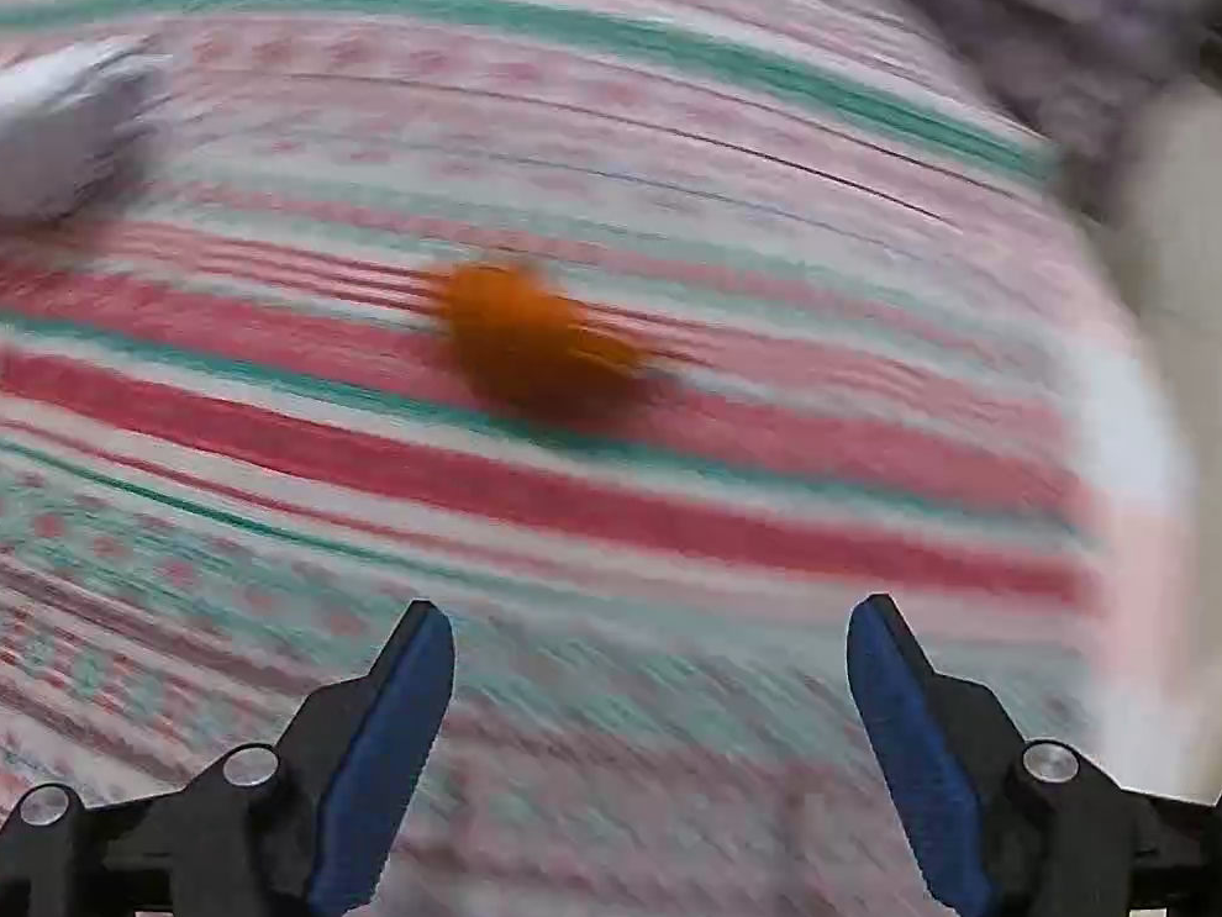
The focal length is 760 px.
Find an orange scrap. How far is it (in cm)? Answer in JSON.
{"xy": [528, 346], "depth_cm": 16.3}
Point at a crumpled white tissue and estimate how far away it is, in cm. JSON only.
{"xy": [30, 132], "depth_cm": 14.6}
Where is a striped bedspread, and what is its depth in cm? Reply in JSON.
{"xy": [299, 548], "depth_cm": 15.7}
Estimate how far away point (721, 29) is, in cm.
23.5
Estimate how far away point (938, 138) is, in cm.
23.4
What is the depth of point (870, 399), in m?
0.190
